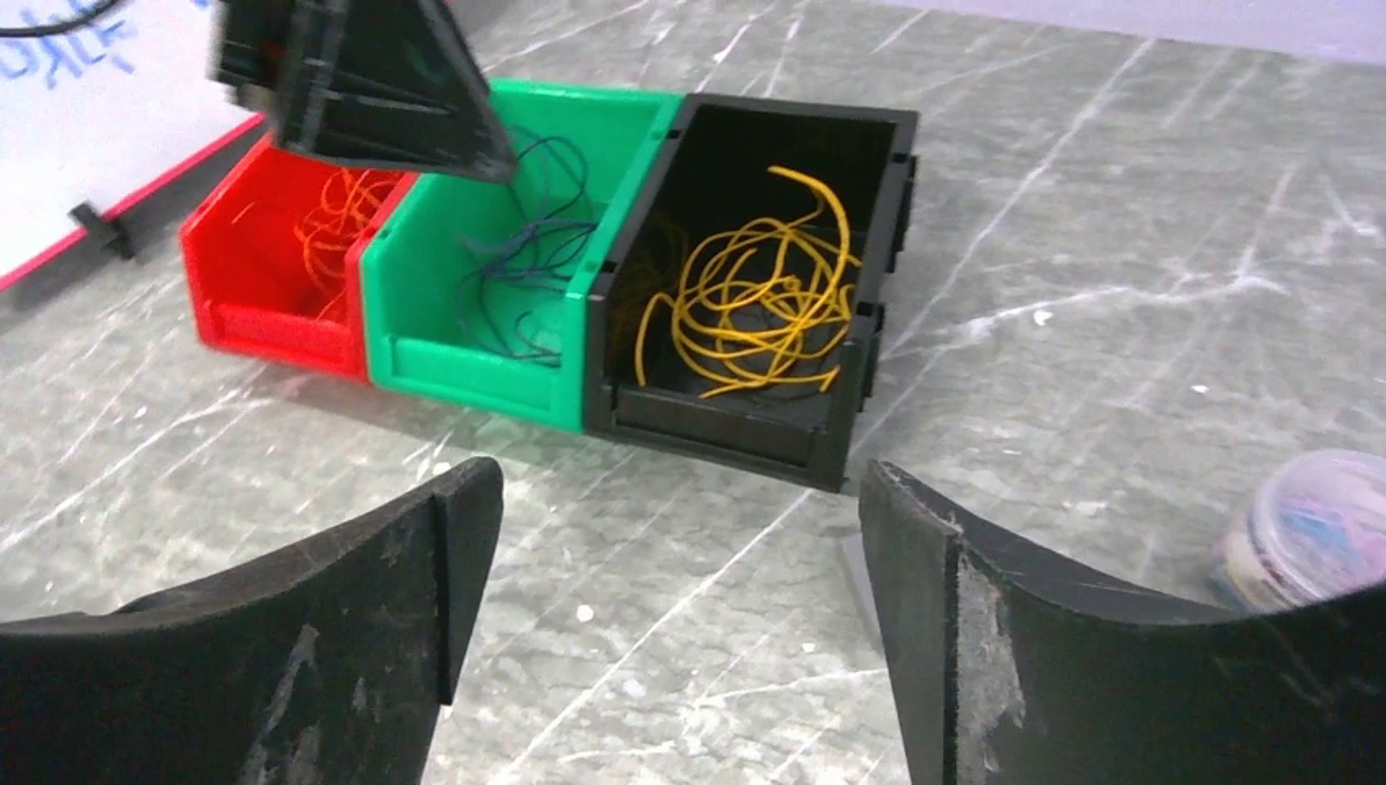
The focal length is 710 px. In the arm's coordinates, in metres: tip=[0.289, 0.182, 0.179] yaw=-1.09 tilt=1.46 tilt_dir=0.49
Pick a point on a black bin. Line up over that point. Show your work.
Black bin: at (772, 432)
Going straight down, the gripper lands at: (749, 667)
Gap right in the picture ≈ 0.016 m
Gap up in the picture ≈ 0.085 m
Picture right, in the arm's axes = (cos(yaw), sin(yaw)) = (cos(-1.09), sin(-1.09)) = (0.462, -0.887)
Picture up, in the arm's axes = (-sin(yaw), cos(yaw)) = (0.887, 0.462)
Move = gap right × picture right + gap up × picture up = 0.016 × (0.462, -0.887) + 0.085 × (0.887, 0.462) = (0.083, 0.025) m
Target = tip + move = (0.289, 0.182) + (0.083, 0.025) = (0.372, 0.207) m
Distance to move = √(0.083² + 0.025²) = 0.087 m
Already lined up (within 0.02 m)? 0.087 ≥ 0.02, so no
